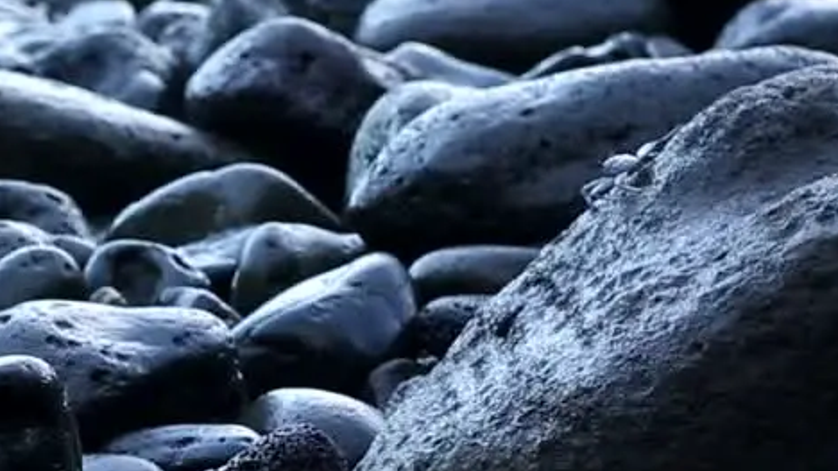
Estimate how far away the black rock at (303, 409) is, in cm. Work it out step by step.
Opposite edges: (258, 396), (374, 442)
True size ≈ 18.1 cm
Apparent size = √((374 − 258)² + (442 − 396)²) = 125 px
Focal length ≈ 3000 px
Distance from the camera = focal length × true size ÷ apparent size = 3000 × 18.1 ÷ 125 = 434.4 cm
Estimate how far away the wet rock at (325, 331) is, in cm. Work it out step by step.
Opposite edges: (241, 372), (415, 298)
True size ≈ 29.8 cm
Apparent size = √((415 − 241)² + (372 − 298)²) = 189 px
Distance from the camera = focal length × true size ÷ apparent size = 3000 × 29.8 ÷ 189 = 473.0 cm
